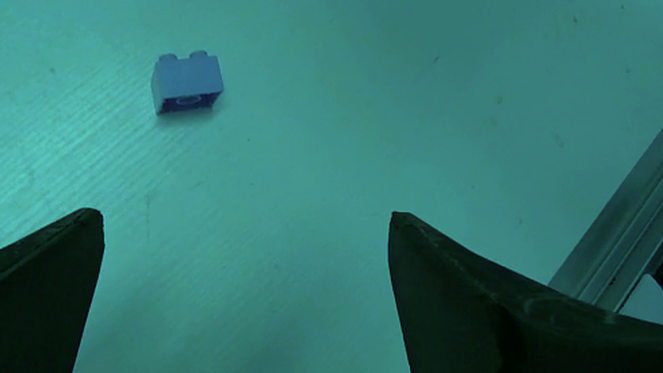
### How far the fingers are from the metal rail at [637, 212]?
That's about 35.1 centimeters.

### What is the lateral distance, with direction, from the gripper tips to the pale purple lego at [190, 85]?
It comes to 3.1 centimeters left.

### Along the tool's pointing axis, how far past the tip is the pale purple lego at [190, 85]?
Estimated 11.5 centimeters.

